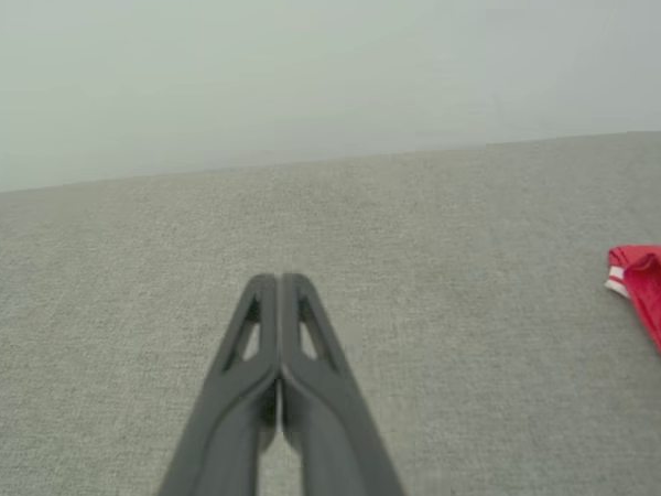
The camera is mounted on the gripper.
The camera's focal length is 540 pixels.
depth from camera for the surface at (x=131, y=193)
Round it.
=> about 47 centimeters
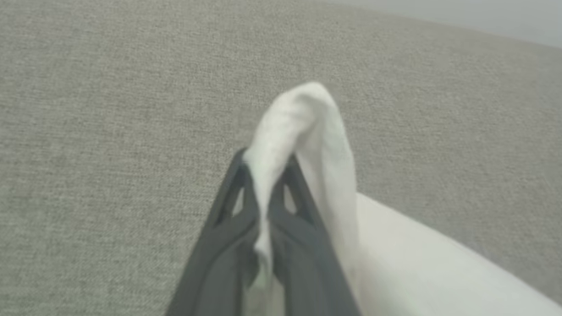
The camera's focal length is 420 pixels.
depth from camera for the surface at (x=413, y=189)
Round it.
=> about 21 centimeters
